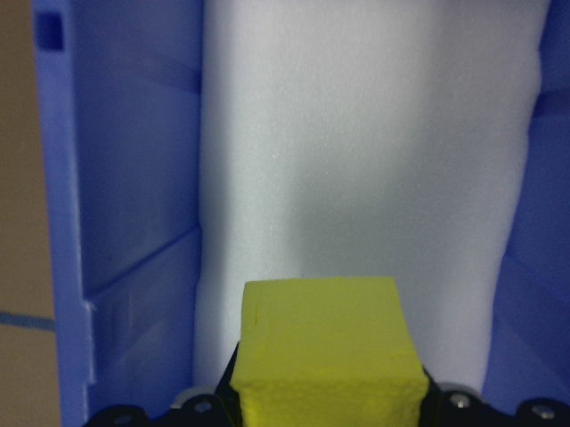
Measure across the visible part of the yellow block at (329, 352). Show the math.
Physical size ≈ 5.4 cm
Edges: (238, 352), (415, 352)
Size in the image = 415 - 238 = 177 px
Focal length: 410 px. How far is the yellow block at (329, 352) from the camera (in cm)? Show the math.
Depth = focal length * physical size / size in the image = 410 * 5.4 / 177 = 12.5 cm
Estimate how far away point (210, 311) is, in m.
0.24
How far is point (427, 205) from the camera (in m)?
0.22
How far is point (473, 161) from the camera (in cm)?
21.2
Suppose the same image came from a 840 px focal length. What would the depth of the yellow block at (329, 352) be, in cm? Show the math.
Depth = focal length * physical size / size in the image = 840 * 5.4 / 177 = 25.6 cm
